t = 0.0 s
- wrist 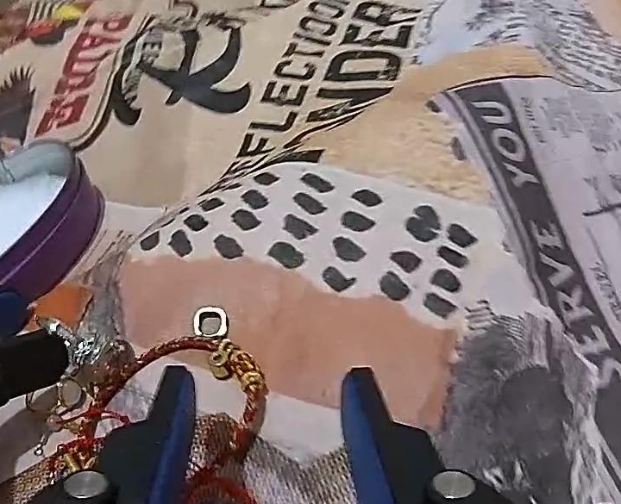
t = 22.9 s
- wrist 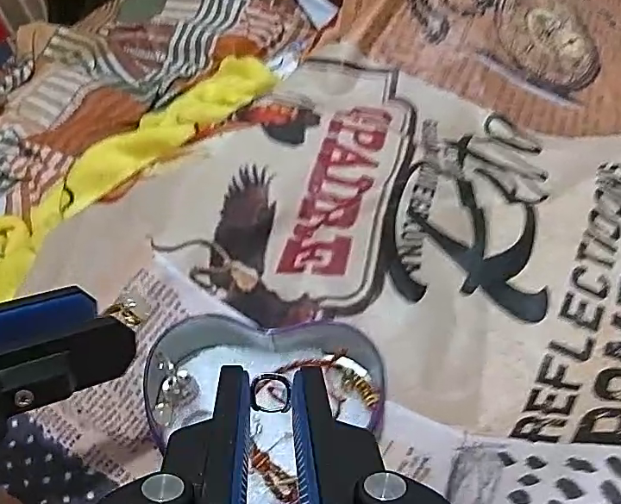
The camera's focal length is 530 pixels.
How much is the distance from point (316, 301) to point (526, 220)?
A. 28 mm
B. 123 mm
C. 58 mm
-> B.
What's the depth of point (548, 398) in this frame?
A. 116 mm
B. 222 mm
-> B.
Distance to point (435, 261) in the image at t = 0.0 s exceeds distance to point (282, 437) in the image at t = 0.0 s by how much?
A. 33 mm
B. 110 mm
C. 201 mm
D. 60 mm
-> A.
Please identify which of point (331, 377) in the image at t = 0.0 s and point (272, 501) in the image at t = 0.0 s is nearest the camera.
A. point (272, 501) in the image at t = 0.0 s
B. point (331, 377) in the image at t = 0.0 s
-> A.
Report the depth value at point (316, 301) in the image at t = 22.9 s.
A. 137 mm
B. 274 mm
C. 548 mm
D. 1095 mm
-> B.
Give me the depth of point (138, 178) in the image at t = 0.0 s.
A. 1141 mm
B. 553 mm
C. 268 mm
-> C.
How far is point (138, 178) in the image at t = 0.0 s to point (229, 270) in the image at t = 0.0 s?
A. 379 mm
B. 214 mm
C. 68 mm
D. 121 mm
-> D.
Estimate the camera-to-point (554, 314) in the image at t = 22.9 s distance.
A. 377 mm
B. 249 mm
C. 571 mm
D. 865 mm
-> B.
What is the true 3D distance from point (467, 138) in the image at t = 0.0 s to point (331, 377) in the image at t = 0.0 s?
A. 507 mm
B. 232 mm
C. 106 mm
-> C.
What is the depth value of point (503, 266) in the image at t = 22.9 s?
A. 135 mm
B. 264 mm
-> B.
